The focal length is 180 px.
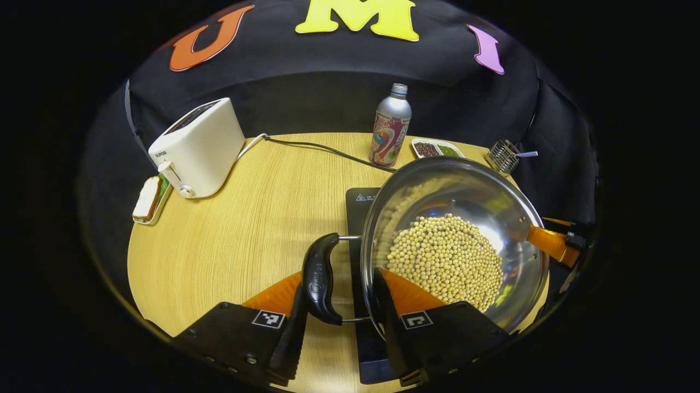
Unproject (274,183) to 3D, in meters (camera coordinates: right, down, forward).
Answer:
(-0.129, -0.034, 0.282)

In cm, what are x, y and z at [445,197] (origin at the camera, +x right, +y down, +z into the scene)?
(13.0, -0.5, 21.0)

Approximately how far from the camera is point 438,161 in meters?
0.17

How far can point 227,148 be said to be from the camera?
276mm

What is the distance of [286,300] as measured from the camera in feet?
0.29

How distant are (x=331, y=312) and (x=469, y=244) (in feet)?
0.67

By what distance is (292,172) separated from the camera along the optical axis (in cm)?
30.1

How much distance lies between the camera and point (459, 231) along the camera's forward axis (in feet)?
0.67

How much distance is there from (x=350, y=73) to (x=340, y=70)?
0.03 m

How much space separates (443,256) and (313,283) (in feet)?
0.53

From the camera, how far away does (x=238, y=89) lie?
0.962ft

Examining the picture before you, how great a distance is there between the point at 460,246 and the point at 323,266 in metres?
0.18

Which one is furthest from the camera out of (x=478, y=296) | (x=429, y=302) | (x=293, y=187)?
(x=293, y=187)

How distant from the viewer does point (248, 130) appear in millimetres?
408

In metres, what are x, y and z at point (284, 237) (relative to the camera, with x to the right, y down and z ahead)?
(-0.089, 0.058, 0.226)

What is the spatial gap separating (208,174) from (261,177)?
0.10 m

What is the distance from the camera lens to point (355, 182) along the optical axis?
30.1 centimetres

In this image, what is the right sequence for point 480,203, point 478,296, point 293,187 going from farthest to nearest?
point 293,187
point 480,203
point 478,296

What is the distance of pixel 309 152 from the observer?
0.34 metres

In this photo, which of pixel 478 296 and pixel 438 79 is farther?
pixel 438 79

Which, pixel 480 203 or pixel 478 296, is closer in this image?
pixel 478 296

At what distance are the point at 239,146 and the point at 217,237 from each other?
0.24 m

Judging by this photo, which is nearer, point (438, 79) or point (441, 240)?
point (441, 240)
